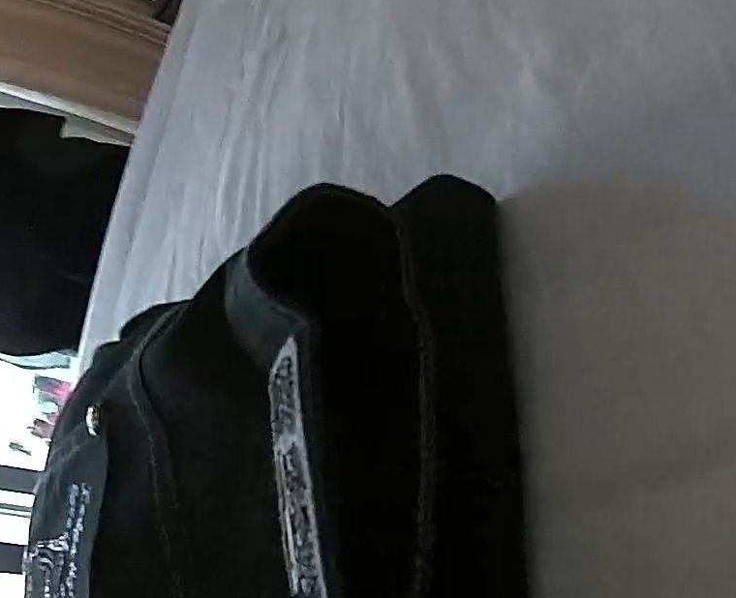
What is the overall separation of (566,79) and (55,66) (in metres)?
1.840

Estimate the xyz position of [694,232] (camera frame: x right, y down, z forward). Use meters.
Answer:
(0.069, -0.018, 0.114)

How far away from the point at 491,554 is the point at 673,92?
0.391ft

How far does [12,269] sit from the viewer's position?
1021mm

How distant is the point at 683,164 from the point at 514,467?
8.1 cm

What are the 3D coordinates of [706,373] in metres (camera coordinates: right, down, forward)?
(0.065, 0.011, 0.102)

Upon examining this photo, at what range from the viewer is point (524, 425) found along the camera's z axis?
0.134 m

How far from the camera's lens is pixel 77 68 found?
1.601m

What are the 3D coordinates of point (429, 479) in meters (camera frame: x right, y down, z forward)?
(0.013, 0.037, 0.120)

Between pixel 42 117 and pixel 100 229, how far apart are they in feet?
1.149

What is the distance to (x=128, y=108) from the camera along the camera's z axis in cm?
167.6

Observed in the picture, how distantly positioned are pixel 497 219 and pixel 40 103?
1769 mm

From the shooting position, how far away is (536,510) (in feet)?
0.401

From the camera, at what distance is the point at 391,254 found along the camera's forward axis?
0.141 m

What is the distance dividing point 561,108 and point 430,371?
8.6 cm

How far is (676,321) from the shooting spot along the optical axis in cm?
11.1

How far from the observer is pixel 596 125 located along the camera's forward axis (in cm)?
14.5

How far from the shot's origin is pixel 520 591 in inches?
4.54
